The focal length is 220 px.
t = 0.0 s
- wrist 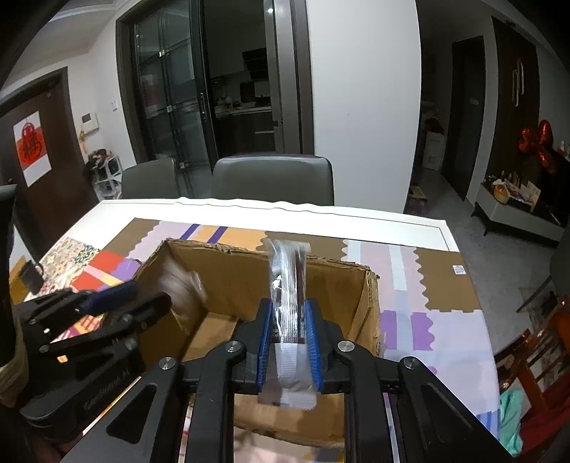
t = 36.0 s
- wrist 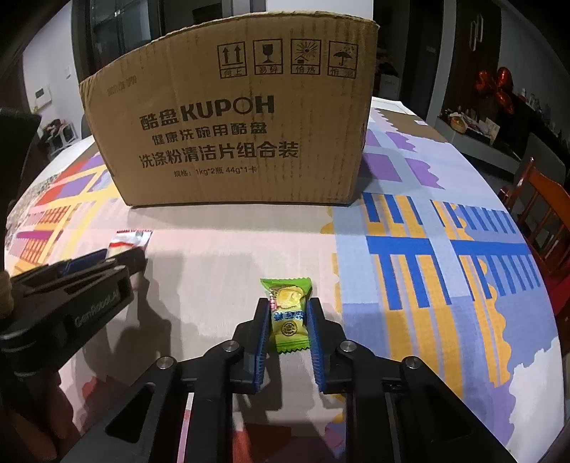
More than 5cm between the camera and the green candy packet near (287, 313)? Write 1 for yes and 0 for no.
1

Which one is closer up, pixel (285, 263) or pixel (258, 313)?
pixel (258, 313)

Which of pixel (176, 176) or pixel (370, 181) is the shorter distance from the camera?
pixel (176, 176)

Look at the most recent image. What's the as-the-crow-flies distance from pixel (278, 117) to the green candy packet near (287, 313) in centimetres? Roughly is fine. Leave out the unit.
12

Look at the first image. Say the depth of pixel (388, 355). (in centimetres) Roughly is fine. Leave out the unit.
25

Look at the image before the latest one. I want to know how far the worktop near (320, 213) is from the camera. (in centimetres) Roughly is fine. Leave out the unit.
53

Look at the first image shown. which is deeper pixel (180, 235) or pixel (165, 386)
pixel (180, 235)

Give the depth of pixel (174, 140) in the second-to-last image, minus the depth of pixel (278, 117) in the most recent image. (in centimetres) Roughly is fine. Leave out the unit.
133

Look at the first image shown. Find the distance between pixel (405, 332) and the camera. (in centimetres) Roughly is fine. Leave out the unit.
27

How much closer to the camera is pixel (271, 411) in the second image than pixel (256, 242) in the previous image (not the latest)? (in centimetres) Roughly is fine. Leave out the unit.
37

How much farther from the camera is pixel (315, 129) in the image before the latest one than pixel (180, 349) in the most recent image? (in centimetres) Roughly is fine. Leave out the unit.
99

